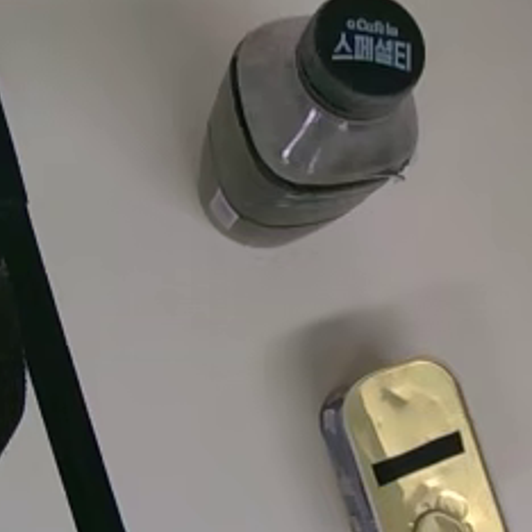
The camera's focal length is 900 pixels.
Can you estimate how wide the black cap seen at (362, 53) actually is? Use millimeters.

38mm.

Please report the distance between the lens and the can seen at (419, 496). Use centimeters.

38.2cm.

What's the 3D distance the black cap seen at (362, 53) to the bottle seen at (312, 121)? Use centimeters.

3.3cm.

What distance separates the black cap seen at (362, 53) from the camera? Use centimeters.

28.8cm.

